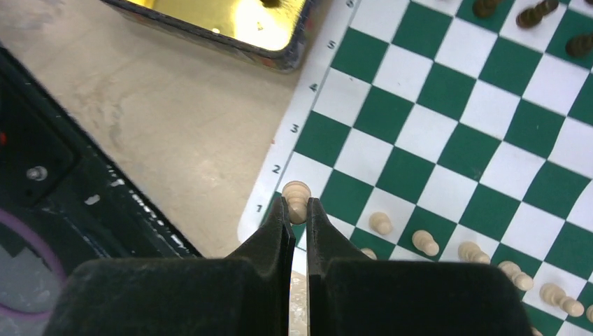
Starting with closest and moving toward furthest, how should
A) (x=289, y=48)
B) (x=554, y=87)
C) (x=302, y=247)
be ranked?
(x=302, y=247) → (x=289, y=48) → (x=554, y=87)

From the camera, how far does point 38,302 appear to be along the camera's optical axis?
280 millimetres

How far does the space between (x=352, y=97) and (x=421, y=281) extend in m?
0.227

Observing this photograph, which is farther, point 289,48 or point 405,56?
point 405,56

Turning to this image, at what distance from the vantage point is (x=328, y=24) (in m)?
0.243

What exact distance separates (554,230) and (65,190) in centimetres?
41.8

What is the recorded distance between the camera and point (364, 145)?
248 mm

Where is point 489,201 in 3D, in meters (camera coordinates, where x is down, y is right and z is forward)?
(0.023, 0.150, 0.243)

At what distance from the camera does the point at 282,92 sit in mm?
253

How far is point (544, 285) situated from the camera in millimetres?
242

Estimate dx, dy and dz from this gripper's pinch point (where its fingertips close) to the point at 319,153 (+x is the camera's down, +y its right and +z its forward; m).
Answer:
(-0.031, 0.016, 0.103)

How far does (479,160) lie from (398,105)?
0.078 m

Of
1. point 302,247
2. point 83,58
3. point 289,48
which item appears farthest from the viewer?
point 83,58

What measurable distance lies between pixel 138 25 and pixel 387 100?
223 millimetres

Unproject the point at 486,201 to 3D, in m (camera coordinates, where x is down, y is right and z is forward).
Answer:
(0.023, 0.148, 0.243)

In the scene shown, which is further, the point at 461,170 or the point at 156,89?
the point at 156,89

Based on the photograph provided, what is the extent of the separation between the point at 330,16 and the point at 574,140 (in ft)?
0.703

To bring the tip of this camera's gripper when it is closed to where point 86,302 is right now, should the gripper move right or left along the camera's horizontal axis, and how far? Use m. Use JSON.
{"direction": "left", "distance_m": 0.021}

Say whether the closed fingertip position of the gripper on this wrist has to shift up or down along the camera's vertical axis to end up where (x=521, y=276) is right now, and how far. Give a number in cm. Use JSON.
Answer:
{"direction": "down", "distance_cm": 6.1}

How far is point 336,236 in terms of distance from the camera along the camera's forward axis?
95mm

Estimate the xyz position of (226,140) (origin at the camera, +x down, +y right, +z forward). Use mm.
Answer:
(-28, -65, 261)

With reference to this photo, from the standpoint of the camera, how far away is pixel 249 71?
0.835 feet

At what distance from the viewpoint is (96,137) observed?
272 millimetres

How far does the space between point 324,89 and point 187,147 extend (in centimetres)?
12.8

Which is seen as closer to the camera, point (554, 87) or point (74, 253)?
point (554, 87)

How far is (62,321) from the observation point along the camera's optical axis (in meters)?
0.030

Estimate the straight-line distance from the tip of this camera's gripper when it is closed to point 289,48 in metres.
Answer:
0.112
